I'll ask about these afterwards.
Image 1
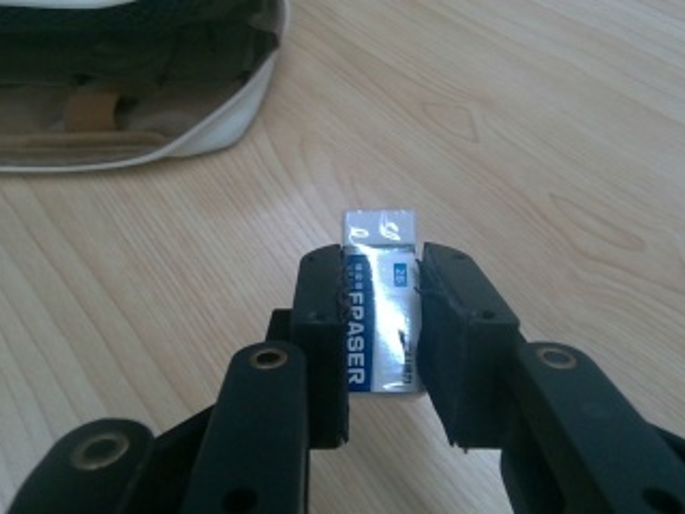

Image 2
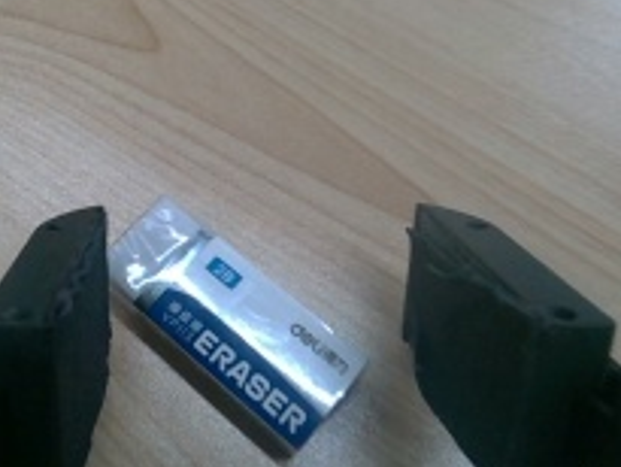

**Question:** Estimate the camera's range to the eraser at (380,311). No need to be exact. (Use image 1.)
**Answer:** about 0.09 m

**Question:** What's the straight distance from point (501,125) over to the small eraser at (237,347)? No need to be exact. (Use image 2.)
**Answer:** about 0.07 m

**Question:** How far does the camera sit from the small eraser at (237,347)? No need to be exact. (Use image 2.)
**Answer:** about 0.10 m

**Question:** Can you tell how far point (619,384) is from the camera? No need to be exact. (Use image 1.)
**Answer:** about 0.14 m

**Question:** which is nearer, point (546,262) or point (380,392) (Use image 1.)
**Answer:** point (380,392)

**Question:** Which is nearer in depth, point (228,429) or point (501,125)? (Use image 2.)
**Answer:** point (228,429)

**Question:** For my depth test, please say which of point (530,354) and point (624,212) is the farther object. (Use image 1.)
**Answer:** point (624,212)

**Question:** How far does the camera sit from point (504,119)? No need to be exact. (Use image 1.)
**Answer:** about 0.20 m

